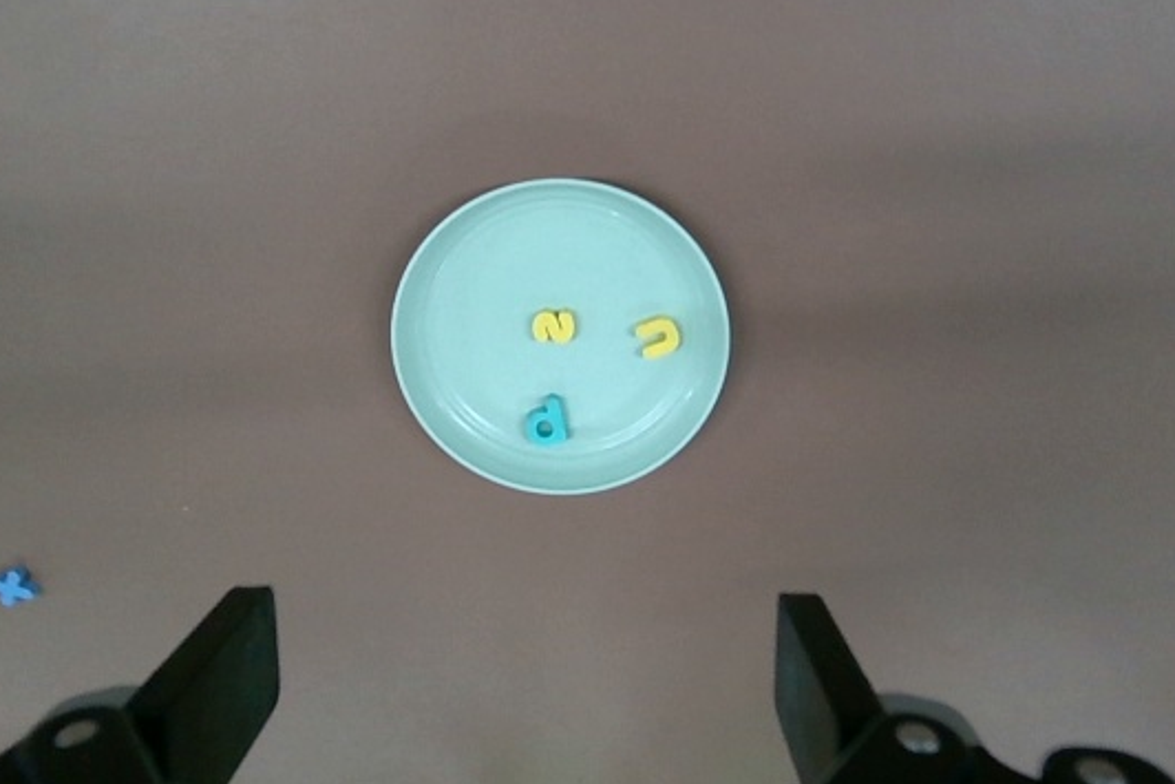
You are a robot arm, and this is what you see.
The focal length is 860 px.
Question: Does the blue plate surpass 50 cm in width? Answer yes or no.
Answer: no

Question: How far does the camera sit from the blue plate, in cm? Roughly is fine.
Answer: around 54 cm

